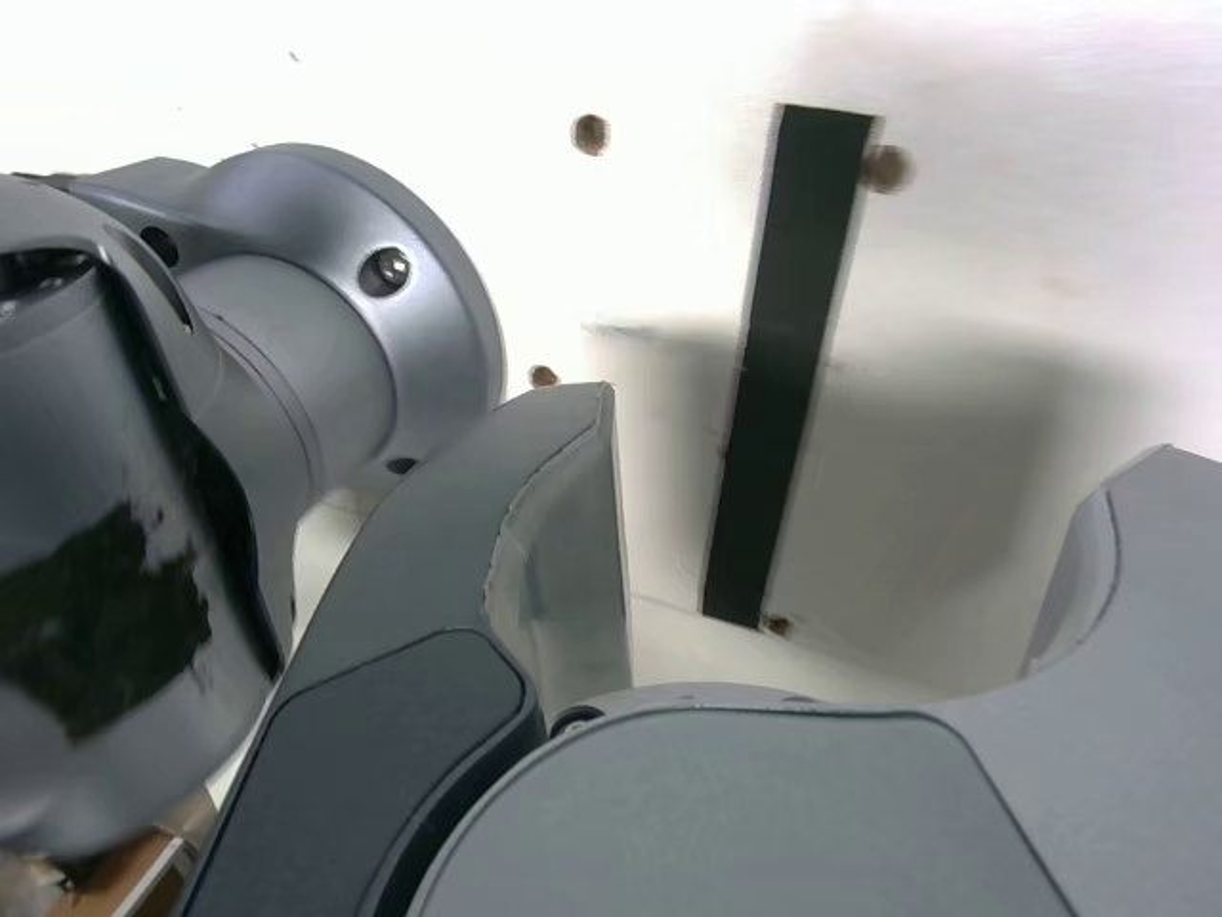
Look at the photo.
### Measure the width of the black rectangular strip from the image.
0.018 m

